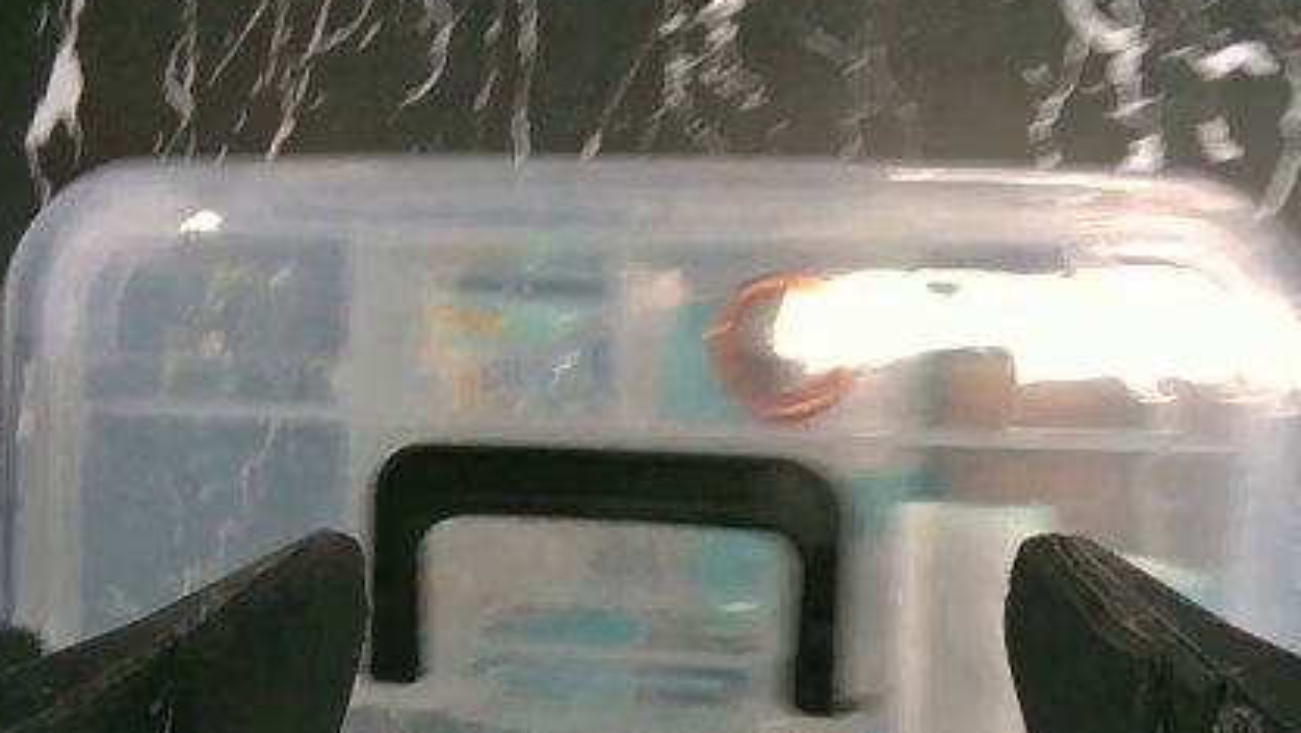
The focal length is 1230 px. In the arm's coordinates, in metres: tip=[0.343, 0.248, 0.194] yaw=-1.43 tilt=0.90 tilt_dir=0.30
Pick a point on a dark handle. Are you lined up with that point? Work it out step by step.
Dark handle: at (428, 485)
Spot straight below the gripper: (747, 526)
Gap right in the image ≈ -0.052 m
Gap up in the image ≈ 0.006 m
Image right, in the arm's axes = (cos(yaw), sin(yaw)) = (cos(-1.43), sin(-1.43)) = (0.140, -0.990)
Image up, in the arm's axes = (-sin(yaw), cos(yaw)) = (0.990, 0.140)
Move = gap right × image right + gap up × image up = -0.052 × (0.140, -0.990) + 0.006 × (0.990, 0.140) = (-0.001, 0.052) m
Goal = tip + move = (0.343, 0.248) + (-0.001, 0.052) = (0.342, 0.300) m
Length of the move = √((-0.001)² + 0.052²) = 0.052 m
Lined up (within 0.02 m)? 0.052 ≥ 0.02, so no
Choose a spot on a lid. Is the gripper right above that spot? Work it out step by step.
Lid: at (700, 444)
Spot straight below the gripper: (747, 526)
Gap right in the image ≈ -0.007 m
Gap up in the image ≈ 0.013 m
Image right, in the arm's axes = (cos(yaw), sin(yaw)) = (cos(-1.43), sin(-1.43)) = (0.140, -0.990)
Image up, in the arm's axes = (-sin(yaw), cos(yaw)) = (0.990, 0.140)
Move = gap right × image right + gap up × image up = -0.007 × (0.140, -0.990) + 0.013 × (0.990, 0.140) = (0.012, 0.009) m
Goal = tip + move = (0.343, 0.248) + (0.012, 0.009) = (0.355, 0.257) m
Length of the move = √(0.012² + 0.009²) = 0.015 m
Lined up (within 0.02 m)? 0.015 < 0.02, so yes
